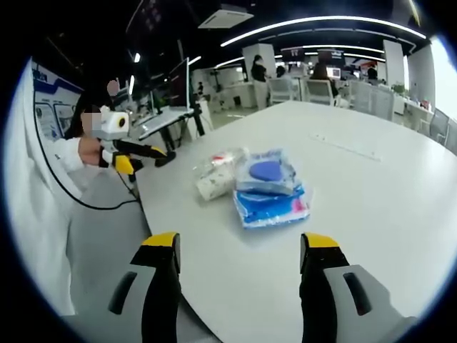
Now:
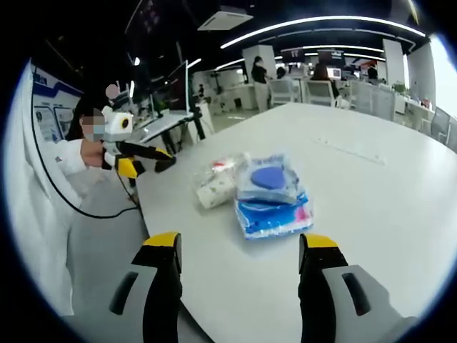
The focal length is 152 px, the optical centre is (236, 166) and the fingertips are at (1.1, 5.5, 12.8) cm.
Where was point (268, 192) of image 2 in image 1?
[266, 183]
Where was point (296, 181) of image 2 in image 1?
[293, 174]
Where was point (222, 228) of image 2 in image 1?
[221, 219]
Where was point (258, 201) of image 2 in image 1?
[257, 192]
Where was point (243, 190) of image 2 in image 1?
[242, 181]
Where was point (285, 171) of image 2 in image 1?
[283, 166]
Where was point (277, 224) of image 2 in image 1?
[274, 214]
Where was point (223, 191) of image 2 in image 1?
[223, 183]
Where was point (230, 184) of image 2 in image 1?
[229, 176]
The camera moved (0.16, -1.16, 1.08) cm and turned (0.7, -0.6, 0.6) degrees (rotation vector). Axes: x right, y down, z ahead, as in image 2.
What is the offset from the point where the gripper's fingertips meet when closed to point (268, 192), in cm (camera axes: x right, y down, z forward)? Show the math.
Same point in image 1: (266, 183)
Lens distortion: small
With the camera's turn undone = (266, 183) rotated by (-0.7, 0.6, -0.6) degrees = (268, 185)
Shift in y = 185 - 192 = -7 px, too small to triangulate
Estimated depth ≈ 25.2 cm
Right of the camera ≈ 5.4 cm
Down from the camera ≈ 4.5 cm
Offset = (right, down, depth) - fingertips = (5.4, 4.5, 25.2) - (1.1, 5.5, 12.8) = (4.3, -1.0, 12.4) cm
Would closing now pinch that exact spot? no
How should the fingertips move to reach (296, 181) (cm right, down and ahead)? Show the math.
Same point in image 1: (293, 174)
Lens distortion: small
With the camera's turn undone = (293, 174) rotated by (-0.7, 0.6, -0.6) degrees = (295, 175)
Shift in y = 175 - 181 = -6 px, too small to triangulate
Estimated depth ≈ 31.0 cm
Right of the camera ≈ 13.0 cm
Down from the camera ≈ 3.2 cm
Offset = (right, down, depth) - fingertips = (13.0, 3.2, 31.0) - (1.1, 5.5, 12.8) = (11.9, -2.3, 18.2) cm
Would closing now pinch that exact spot? no
